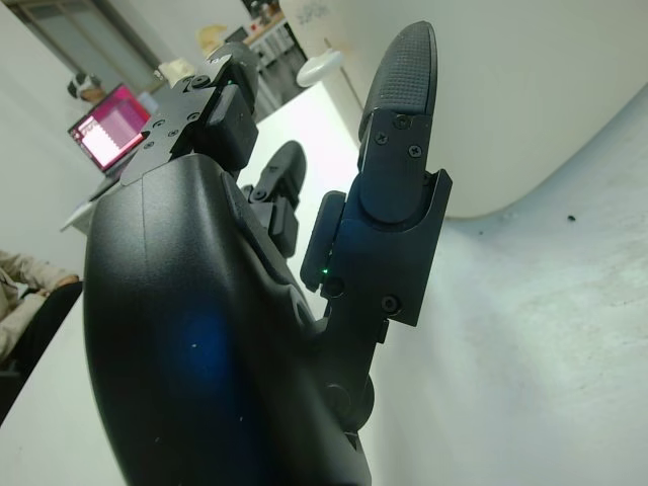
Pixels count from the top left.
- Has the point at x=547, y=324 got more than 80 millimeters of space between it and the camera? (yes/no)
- yes
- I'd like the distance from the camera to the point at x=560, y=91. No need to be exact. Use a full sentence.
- The distance from the camera to the point at x=560, y=91 is 142 millimeters.
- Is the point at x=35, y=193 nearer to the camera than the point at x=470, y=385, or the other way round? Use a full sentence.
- Of the two, the point at x=470, y=385 and the point at x=35, y=193, the one nearest the camera is the point at x=470, y=385.
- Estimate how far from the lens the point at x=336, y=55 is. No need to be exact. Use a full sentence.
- Looking through the camera, the point at x=336, y=55 is about 139 millimeters away.
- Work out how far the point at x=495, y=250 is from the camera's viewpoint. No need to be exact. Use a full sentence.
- The point at x=495, y=250 is at a depth of 160 millimeters.
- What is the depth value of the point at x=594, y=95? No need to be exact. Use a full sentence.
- Seen from the camera, the point at x=594, y=95 lies at a depth of 147 millimeters.
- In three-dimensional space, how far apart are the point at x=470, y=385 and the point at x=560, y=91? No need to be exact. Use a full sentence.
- The real-world distance between the point at x=470, y=385 and the point at x=560, y=91 is approximately 143 millimeters.
